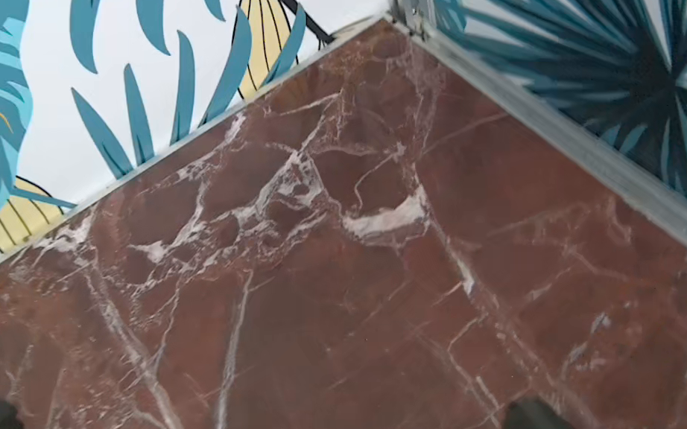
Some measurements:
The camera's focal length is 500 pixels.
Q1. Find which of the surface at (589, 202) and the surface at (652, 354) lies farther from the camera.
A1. surface at (589, 202)

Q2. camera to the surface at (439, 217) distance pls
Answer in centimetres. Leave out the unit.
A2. 38.8

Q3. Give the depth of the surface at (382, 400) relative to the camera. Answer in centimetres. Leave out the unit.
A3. 33.3

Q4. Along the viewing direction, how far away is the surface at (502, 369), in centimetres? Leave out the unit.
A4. 32.9

